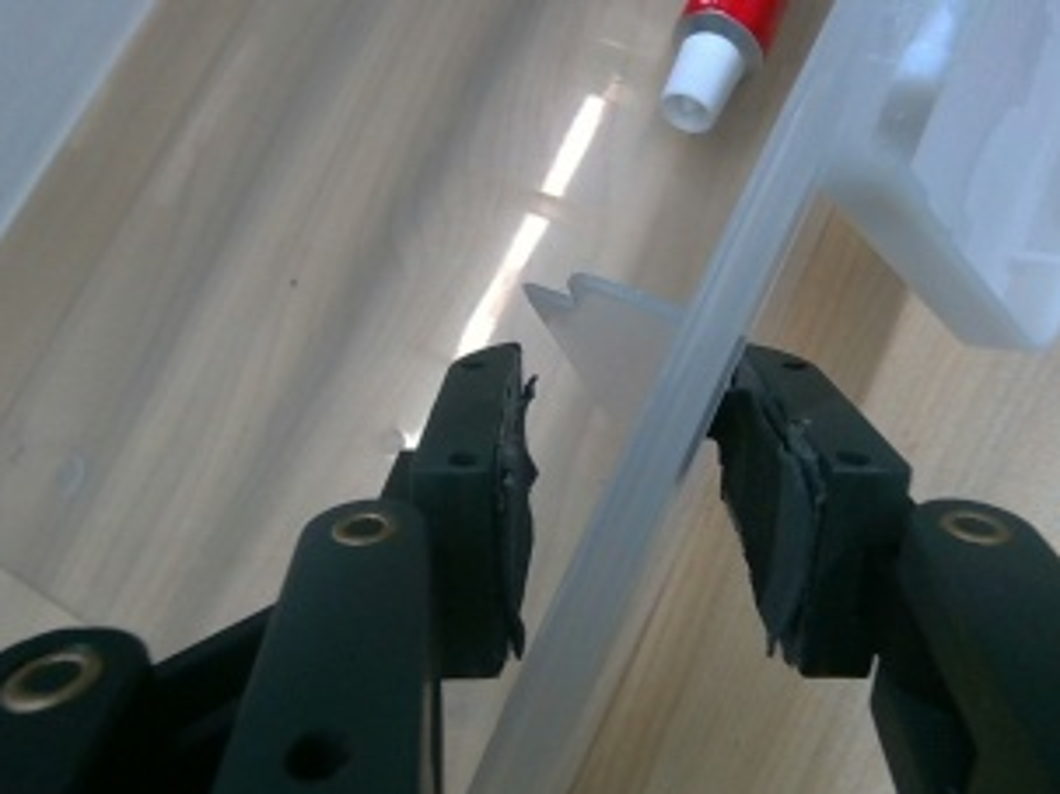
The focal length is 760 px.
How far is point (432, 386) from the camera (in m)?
0.180
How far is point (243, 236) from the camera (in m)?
0.199
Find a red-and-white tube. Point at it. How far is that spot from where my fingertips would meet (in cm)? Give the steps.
Where the fingertips would meet: at (638, 470), depth ≈ 11.4 cm
Red-and-white tube: at (704, 75), depth ≈ 16.3 cm
Ahead = object depth - fingertip depth = 16.3 - 11.4 = 4.9 cm
Right of the fingertips ≈ 1.9 cm
Down from the fingertips ≈ -8.2 cm
Distance = √(ahead² + right² + down²) = √(4.9² + 1.9² + (-8.2)²) = 9.7 cm
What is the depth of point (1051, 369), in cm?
15.5
